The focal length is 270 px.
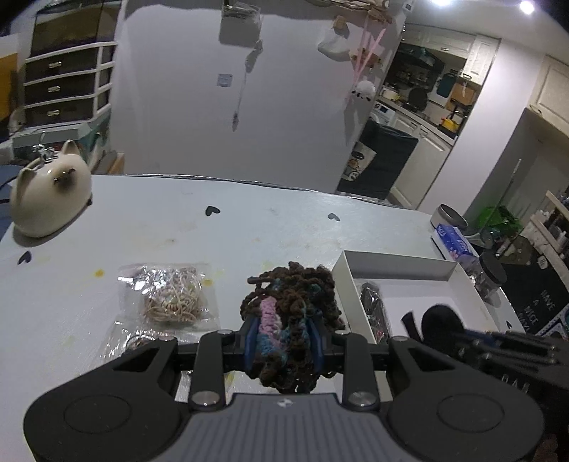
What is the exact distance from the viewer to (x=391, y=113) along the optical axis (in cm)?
232.8

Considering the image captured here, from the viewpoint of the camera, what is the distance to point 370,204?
2.185 feet

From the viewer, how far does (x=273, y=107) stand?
3.255ft

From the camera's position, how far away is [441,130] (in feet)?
5.80

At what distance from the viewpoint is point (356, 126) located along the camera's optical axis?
1122 mm

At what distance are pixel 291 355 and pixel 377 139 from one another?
1.39 meters

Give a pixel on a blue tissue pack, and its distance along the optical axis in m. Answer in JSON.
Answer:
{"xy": [457, 245], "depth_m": 0.558}

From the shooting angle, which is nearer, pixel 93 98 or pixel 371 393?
pixel 371 393

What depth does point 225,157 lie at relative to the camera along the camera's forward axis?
1.12 meters

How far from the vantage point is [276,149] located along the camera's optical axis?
45.11 inches

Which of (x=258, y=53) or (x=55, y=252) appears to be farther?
(x=258, y=53)

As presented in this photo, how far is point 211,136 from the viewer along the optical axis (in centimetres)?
103.4

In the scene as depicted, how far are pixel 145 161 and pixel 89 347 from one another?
1044 millimetres

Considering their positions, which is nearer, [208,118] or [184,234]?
[184,234]

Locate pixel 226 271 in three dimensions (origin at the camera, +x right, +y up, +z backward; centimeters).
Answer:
(-8.5, -1.8, -38.5)

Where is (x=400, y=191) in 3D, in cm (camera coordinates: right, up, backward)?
(113.1, 66.3, -234.3)

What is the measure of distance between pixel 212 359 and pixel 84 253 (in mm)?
374

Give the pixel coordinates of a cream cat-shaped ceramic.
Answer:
(48, 197)

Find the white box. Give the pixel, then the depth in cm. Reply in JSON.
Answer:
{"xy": [420, 265], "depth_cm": 48.1}

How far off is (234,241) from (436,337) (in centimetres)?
33.9
